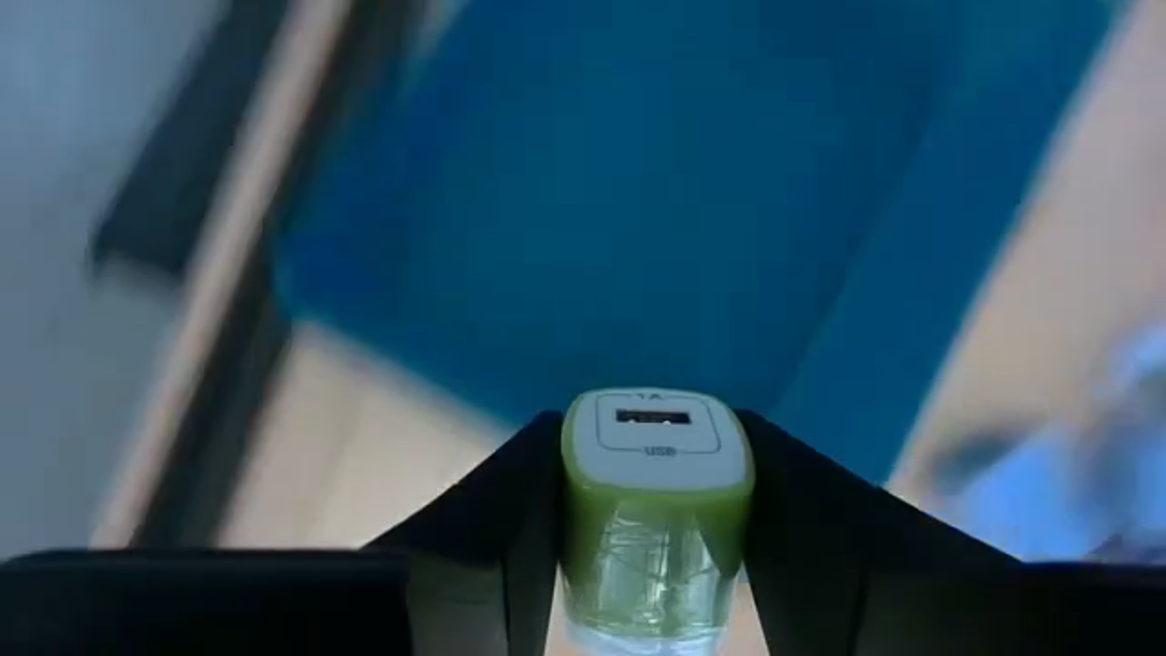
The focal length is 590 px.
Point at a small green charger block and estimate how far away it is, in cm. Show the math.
Position in the image: (658, 458)
Edge pixels: (567, 517), (746, 517)
Span in the image = 746 - 567 = 179 px
Real span: about 2.5 cm
Distance = focal length * real span / span in the image = 590 * 2.5 / 179 = 8.2 cm
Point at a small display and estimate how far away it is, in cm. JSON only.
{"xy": [625, 416], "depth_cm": 9.2}
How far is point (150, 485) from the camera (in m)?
0.20
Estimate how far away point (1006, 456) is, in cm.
27.2
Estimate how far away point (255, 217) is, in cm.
21.3
